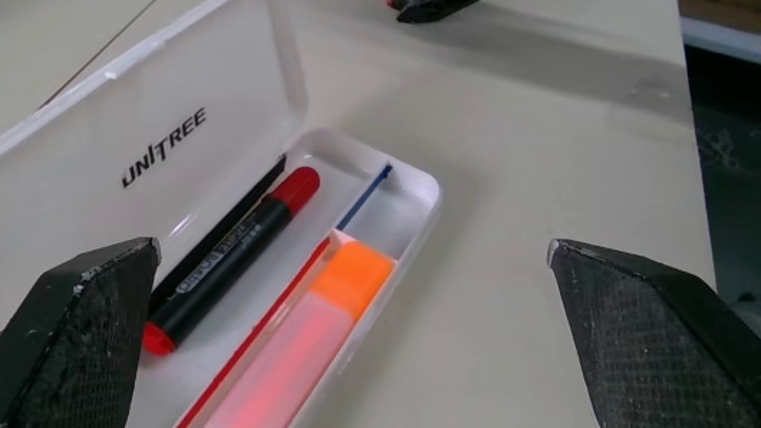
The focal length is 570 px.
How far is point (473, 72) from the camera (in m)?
0.392
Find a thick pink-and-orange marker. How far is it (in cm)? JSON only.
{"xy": [297, 368], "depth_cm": 23.5}
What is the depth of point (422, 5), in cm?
40.8
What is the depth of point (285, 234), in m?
0.290
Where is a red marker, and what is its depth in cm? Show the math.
Location: (234, 252)
Edge pixels: (216, 247), (243, 272)
Size in pixels = √((243 - 216)² + (272 - 247)²) = 37 px
Real size ≈ 1.7 cm
Depth = focal length · real size / size in pixels = 570 · 1.7 / 37 = 26.2 cm
